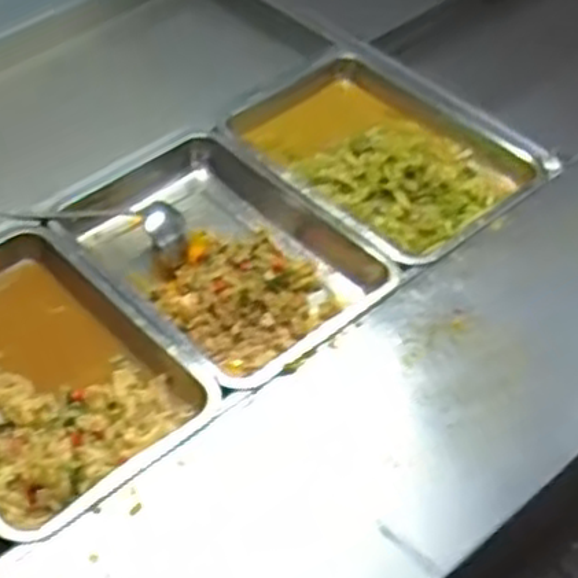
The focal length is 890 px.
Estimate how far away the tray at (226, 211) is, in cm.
101.9
